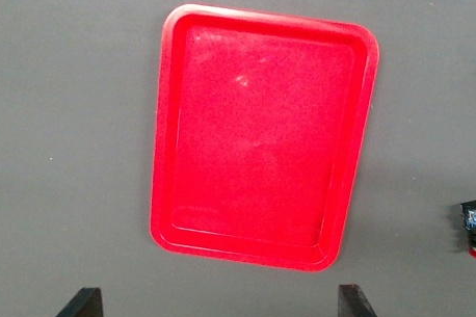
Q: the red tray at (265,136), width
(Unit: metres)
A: I'd estimate 0.267 m.
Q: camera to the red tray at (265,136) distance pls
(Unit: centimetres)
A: Its depth is about 54.6 cm.
